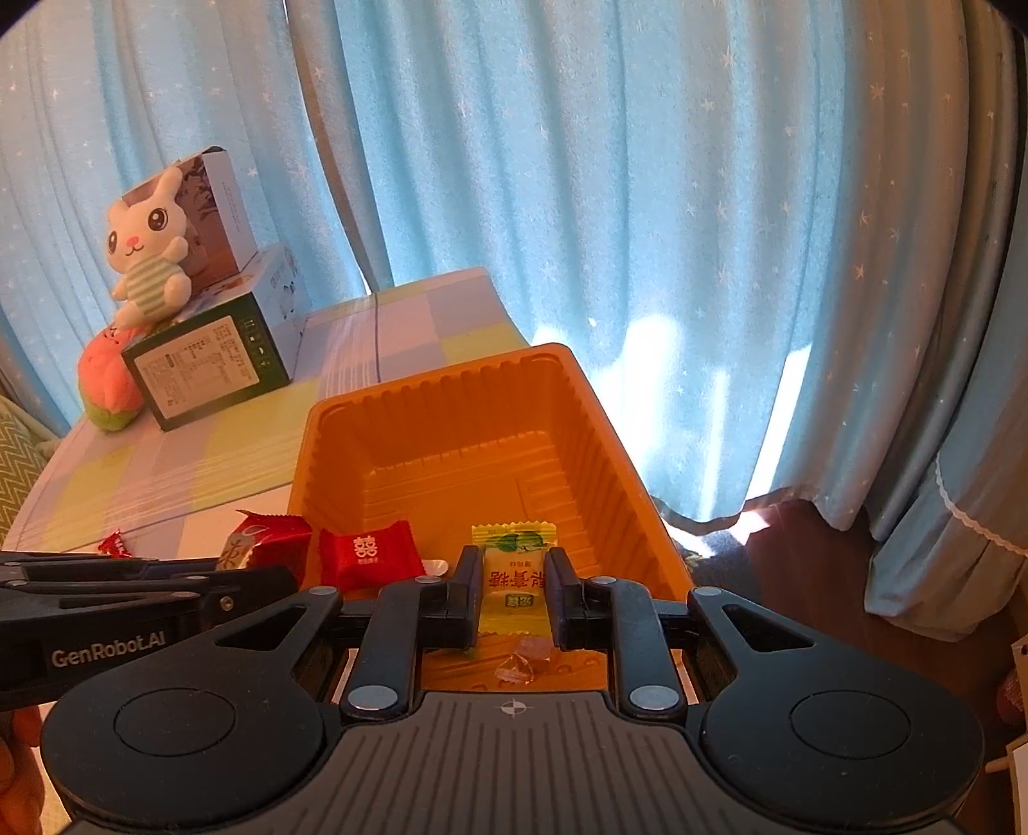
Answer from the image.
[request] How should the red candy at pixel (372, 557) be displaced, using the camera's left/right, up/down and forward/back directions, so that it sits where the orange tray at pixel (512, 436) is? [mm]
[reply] Right 86 millimeters, up 77 millimeters, forward 118 millimeters.
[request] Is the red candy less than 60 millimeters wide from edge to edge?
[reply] Yes.
